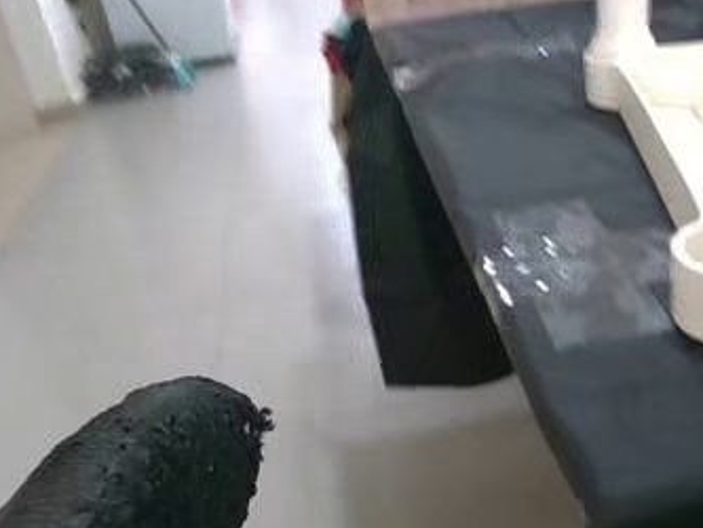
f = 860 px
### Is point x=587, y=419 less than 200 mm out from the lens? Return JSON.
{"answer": false}

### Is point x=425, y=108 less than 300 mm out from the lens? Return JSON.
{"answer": false}

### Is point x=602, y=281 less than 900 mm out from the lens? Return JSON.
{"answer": true}

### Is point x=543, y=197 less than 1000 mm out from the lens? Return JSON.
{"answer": true}

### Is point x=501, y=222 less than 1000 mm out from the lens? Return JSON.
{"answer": true}

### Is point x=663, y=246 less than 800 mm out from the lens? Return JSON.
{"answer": true}

